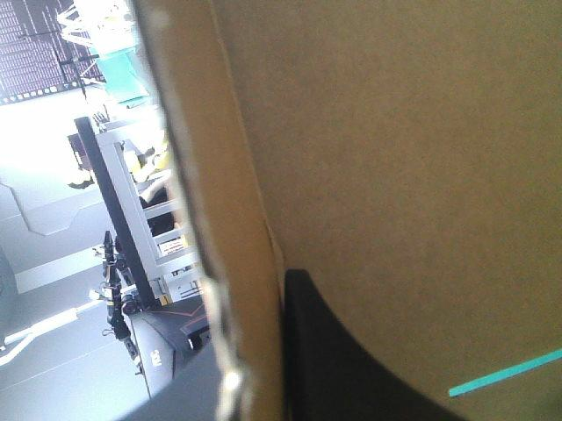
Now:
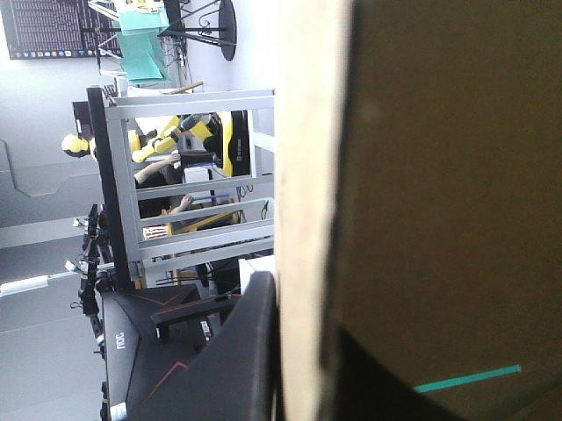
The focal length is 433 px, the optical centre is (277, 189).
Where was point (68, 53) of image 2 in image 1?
[53, 89]
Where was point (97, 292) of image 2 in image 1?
[126, 315]
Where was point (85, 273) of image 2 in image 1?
[110, 299]
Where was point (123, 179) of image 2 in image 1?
[127, 201]
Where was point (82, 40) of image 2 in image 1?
[63, 74]
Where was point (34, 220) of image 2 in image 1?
[54, 258]
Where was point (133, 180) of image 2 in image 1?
[138, 200]
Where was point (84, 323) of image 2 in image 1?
[121, 348]
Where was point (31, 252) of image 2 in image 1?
[56, 289]
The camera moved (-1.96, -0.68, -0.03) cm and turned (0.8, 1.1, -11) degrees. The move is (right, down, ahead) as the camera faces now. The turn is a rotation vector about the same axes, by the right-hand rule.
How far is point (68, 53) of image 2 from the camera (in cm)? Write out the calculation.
Match in image 1: (53, 89)
Lens distortion: small
Corrected for the turn = (53, 89) rotated by (-0.8, -1.1, 11) degrees = (66, 52)
Parallax in x = 66 - 68 = -2 px, too small to triangulate
Depth: about 469.8 cm
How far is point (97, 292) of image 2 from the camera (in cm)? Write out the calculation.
Match in image 1: (126, 315)
Lens distortion: small
Corrected for the turn = (126, 315) rotated by (-0.8, -1.1, 11) degrees = (94, 290)
Parallax in x = 94 - 97 = -3 px, too small to triangulate
Depth: about 202.2 cm
